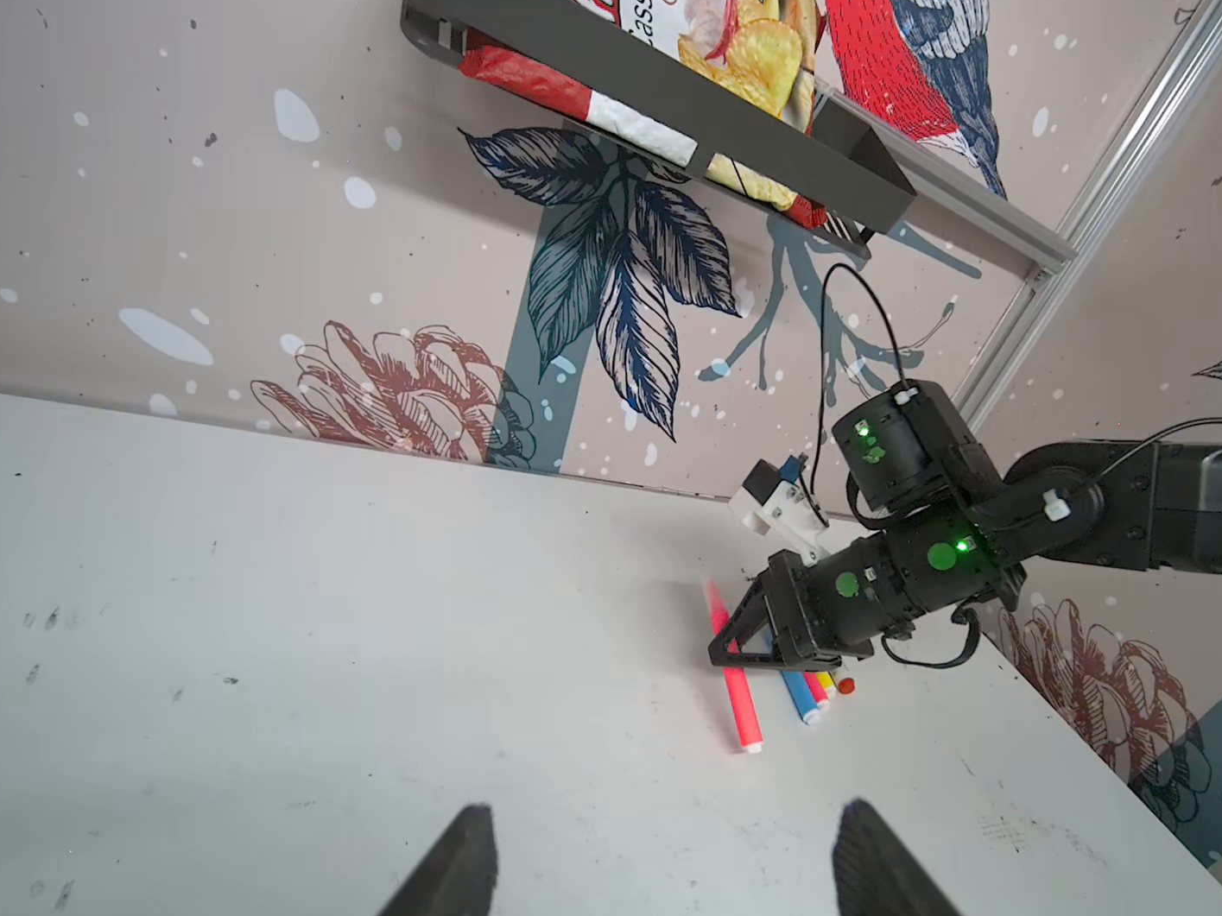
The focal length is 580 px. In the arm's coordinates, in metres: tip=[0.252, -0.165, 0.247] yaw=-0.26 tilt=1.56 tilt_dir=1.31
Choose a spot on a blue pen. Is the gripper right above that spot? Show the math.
Blue pen: pixel (800, 697)
Where the gripper would land: below the image
Gap right in the image ≈ 0.220 m
Gap up in the image ≈ 0.307 m
Image right, in the arm's axes = (cos(yaw), sin(yaw)) = (cos(-0.26), sin(-0.26)) = (0.966, -0.257)
Image up, in the arm's axes = (-sin(yaw), cos(yaw)) = (0.257, 0.966)
Move = gap right × image right + gap up × image up = 0.220 × (0.966, -0.257) + 0.307 × (0.257, 0.966) = (0.291, 0.240) m
Goal = tip + move = (0.252, -0.165) + (0.291, 0.240) = (0.543, 0.075) m
Distance to move = √(0.291² + 0.240²) = 0.377 m
Lined up (within 0.02 m)? 0.377 ≥ 0.02, so no
